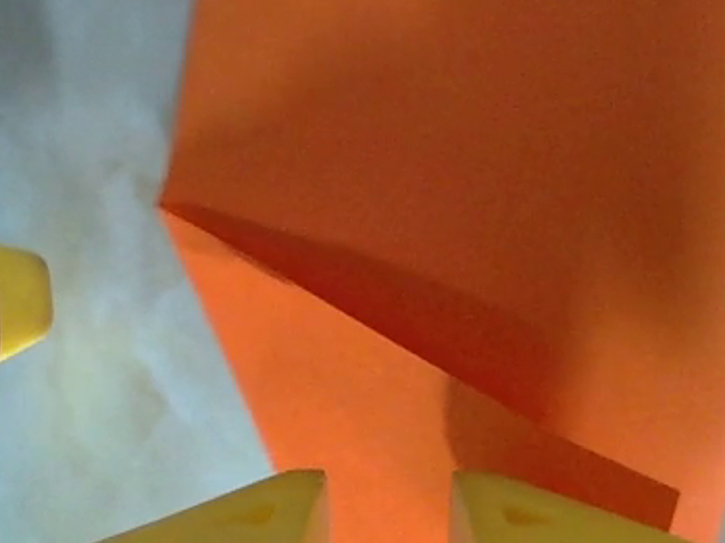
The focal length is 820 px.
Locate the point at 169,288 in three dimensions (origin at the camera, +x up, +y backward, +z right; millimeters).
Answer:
(-3, -147, -34)

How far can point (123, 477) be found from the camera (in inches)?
6.38

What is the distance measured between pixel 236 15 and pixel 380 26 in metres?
0.03

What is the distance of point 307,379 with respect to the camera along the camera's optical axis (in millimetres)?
129

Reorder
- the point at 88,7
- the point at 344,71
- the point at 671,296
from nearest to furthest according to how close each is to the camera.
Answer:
the point at 671,296
the point at 344,71
the point at 88,7

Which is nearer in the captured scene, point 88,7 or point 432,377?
point 432,377

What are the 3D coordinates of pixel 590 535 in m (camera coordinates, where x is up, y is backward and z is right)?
(-0.024, -0.075, 0.020)

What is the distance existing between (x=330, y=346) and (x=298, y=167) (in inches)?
1.08

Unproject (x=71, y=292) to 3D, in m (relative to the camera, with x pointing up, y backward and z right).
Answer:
(-0.004, -0.164, -0.057)

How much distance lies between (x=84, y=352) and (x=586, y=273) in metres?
0.10

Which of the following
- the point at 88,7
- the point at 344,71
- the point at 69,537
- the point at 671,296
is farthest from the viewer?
the point at 69,537

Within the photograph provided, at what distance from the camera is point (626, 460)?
0.329 feet

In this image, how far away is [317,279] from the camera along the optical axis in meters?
0.12

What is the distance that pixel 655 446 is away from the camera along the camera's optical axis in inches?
3.87

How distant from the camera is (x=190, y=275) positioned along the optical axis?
0.468ft

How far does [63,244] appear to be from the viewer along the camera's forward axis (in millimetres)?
164

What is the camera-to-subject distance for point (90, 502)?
17.0 centimetres

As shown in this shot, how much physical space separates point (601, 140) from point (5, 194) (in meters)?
0.13

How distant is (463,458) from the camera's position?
0.11 m

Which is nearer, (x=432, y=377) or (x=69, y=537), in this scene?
(x=432, y=377)

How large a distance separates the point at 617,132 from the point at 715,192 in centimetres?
1.3

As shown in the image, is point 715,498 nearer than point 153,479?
Yes

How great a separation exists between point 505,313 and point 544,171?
19 mm
